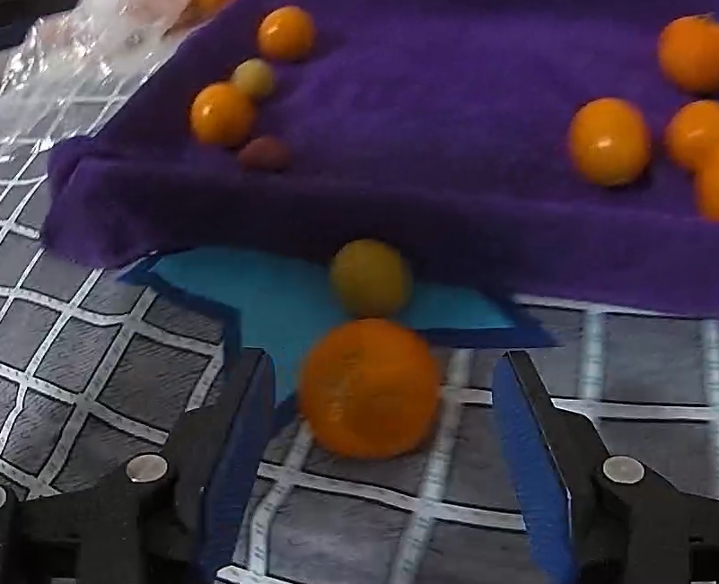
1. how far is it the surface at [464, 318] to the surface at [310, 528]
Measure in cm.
8.7
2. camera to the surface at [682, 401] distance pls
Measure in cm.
15.0
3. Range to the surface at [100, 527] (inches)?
2.6
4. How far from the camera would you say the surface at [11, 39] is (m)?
0.127
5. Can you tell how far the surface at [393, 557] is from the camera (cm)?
14.1
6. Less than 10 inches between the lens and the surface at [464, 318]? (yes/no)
yes
